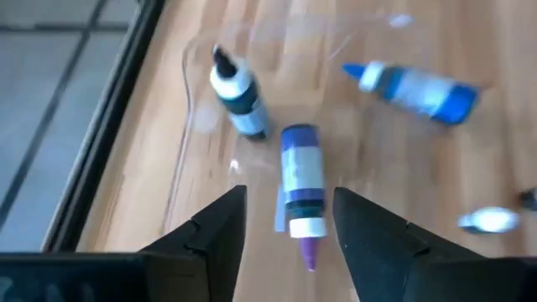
**Question:** If the purple-tipped bottle seen at (303,175) were pushed toward the left edge of the photo, would it get horizontally farther from the blue bottle seen at (431,95)?
Options: yes | no
**Answer:** yes

**Question:** Relative to the blue bottle seen at (431,95), is a leftward gripper move in the camera view a move toward or away from it?
Options: away from | toward
**Answer:** away from

